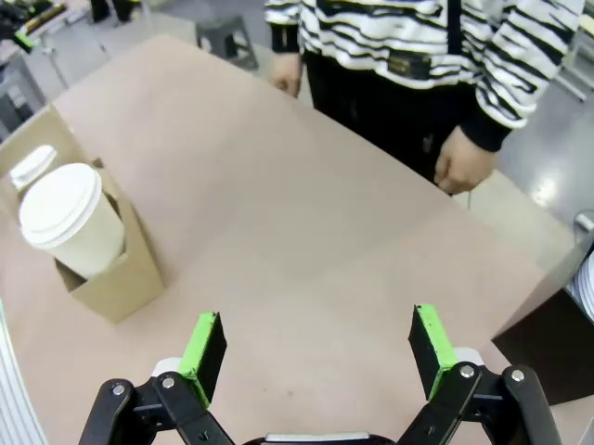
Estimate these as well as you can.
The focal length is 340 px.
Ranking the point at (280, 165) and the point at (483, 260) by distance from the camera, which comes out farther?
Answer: The point at (280, 165).
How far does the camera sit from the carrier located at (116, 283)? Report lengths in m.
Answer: Roughly 0.315 m.
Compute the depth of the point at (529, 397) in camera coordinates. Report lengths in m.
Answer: Roughly 0.070 m.
